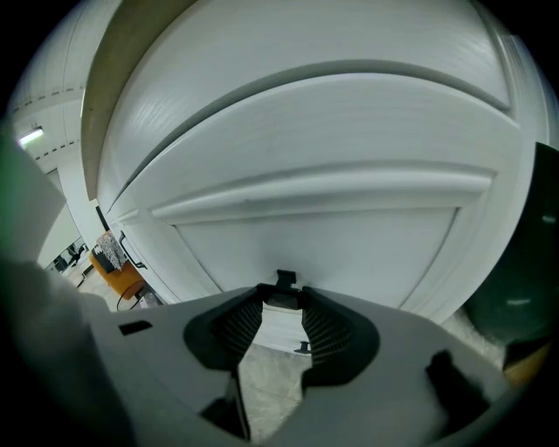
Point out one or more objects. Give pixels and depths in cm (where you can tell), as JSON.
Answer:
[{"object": "small black drawer handle", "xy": [284, 280], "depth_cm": 11.0}, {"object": "white panel", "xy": [332, 244]}]

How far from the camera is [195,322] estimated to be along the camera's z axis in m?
0.049

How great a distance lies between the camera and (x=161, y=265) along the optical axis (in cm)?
18.4

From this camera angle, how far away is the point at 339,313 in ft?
0.197

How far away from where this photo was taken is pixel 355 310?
0.061 meters

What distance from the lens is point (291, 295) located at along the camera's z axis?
0.290 ft
